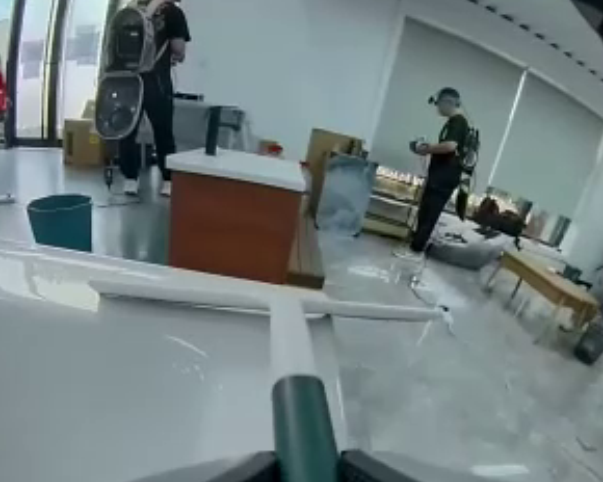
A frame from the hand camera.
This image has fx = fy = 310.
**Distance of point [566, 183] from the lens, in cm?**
372.4 cm

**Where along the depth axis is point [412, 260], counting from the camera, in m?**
2.918 m

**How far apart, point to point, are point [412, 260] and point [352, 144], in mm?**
1385 mm

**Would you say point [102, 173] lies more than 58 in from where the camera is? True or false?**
true

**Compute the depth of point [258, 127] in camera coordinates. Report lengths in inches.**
130.3 in

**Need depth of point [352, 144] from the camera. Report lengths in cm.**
332.5 cm

